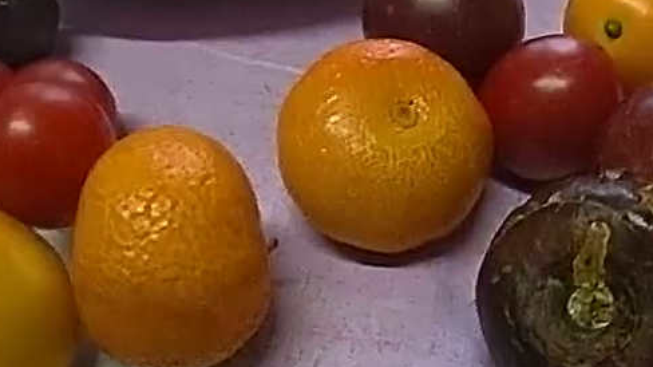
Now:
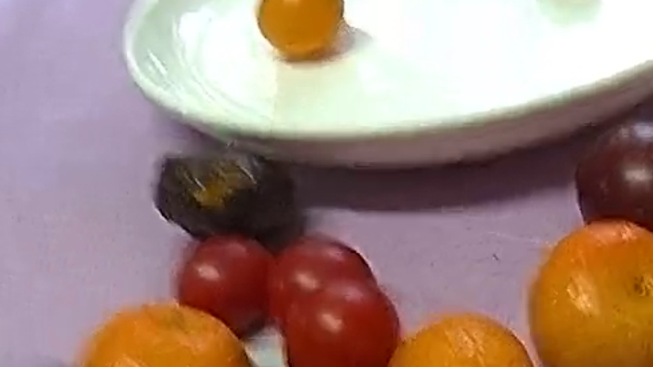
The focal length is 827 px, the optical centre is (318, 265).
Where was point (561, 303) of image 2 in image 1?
[310, 126]
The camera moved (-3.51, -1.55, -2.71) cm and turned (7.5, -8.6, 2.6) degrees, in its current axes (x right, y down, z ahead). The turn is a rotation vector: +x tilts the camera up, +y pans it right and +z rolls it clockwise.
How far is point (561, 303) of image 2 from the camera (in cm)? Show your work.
Same point in image 1: (310, 126)
Lens distortion: too large to triangulate
Depth by eye ≈ 18.5 cm
